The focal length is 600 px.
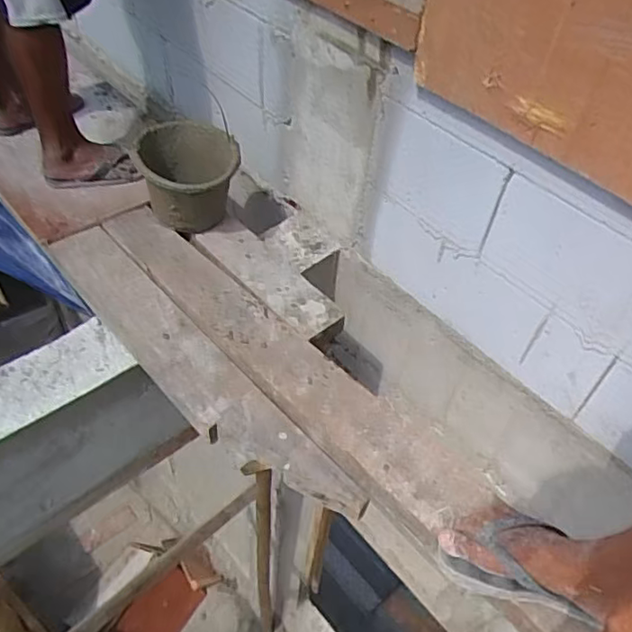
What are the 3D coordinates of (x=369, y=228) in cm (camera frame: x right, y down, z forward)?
(11.2, -18.4, 126.2)

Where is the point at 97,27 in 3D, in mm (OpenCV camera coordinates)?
(-583, -770, 1606)

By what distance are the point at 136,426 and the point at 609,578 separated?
92.7 centimetres

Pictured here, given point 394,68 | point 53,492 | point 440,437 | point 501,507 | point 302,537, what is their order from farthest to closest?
point 302,537
point 440,437
point 53,492
point 394,68
point 501,507

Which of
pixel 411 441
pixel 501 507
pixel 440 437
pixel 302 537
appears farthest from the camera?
pixel 302 537

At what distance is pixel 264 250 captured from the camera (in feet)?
4.13

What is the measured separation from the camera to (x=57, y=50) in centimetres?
116.5

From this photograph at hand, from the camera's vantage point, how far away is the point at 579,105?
0.81 m

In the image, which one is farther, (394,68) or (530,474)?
(530,474)

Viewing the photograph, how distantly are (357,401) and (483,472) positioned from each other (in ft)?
1.74

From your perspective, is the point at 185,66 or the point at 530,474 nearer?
the point at 530,474

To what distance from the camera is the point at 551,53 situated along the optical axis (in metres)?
0.80

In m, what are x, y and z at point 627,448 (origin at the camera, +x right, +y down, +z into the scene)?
(0.528, 0.225, 1.021)

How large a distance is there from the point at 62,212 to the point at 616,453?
1177 mm

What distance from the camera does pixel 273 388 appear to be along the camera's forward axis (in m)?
1.01

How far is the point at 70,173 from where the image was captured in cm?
130.7

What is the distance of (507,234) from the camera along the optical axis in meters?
1.02

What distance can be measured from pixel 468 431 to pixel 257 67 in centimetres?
90.7

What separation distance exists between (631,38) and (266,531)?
2097 millimetres

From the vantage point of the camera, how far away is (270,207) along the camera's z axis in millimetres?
1493

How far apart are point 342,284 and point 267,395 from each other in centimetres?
47.8

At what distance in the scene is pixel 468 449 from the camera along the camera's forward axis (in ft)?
4.44

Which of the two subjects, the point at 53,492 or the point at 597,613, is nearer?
the point at 597,613
